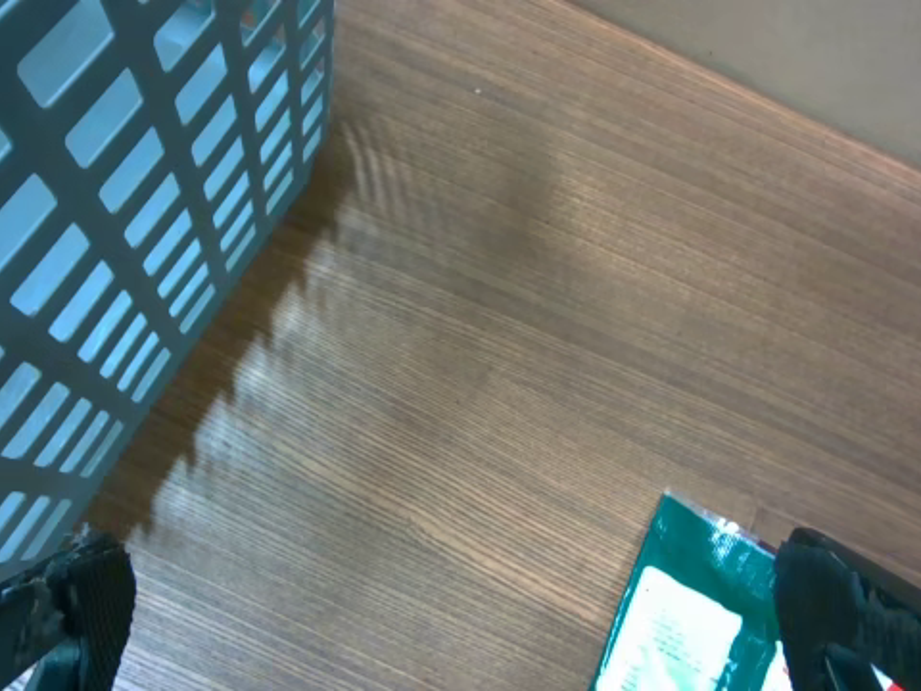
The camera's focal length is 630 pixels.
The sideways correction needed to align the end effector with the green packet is 11.4cm to the right.
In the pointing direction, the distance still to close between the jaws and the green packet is 13.6cm.
